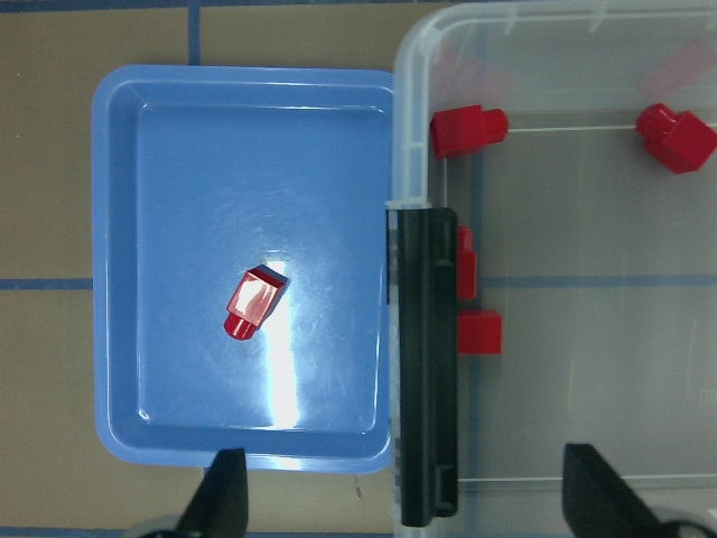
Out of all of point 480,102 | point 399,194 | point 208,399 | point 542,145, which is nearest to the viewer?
point 399,194

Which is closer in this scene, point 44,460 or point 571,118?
point 571,118

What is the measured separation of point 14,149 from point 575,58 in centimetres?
45.5

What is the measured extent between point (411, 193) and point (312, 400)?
0.256m

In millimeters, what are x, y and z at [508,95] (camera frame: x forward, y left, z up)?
(388, -109, 131)

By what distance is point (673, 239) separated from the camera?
435 mm

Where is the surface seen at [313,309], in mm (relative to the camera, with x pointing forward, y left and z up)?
(454, 42, -34)

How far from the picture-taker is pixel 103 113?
0.419m

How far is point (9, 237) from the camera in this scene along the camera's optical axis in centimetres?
45.9

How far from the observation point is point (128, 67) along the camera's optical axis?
1.358ft

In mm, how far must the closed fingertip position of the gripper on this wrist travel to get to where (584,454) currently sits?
53

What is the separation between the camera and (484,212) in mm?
438

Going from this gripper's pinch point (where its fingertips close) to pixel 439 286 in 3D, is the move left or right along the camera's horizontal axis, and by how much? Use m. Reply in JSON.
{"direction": "right", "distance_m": 0.029}

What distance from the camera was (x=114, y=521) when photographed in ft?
1.581

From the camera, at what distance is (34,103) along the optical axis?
44.7 centimetres

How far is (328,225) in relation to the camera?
0.447 m

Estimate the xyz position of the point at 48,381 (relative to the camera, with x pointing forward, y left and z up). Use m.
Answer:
(0.471, 0.284, -0.100)

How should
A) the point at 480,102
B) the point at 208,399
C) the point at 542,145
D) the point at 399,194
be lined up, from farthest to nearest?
the point at 208,399 → the point at 542,145 → the point at 480,102 → the point at 399,194

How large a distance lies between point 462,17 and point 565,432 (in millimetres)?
354

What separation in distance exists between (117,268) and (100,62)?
176mm

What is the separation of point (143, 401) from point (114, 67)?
0.293m

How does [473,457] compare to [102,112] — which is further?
[473,457]

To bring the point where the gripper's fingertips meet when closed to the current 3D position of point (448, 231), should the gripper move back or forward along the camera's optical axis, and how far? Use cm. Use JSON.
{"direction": "forward", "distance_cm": 11.4}

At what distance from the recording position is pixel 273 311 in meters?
0.456

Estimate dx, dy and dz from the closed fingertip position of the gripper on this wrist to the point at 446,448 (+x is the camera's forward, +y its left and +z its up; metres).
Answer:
(0.127, -0.035, -0.041)

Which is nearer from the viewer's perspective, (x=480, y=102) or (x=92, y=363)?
(x=480, y=102)

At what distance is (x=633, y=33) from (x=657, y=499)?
0.390 metres
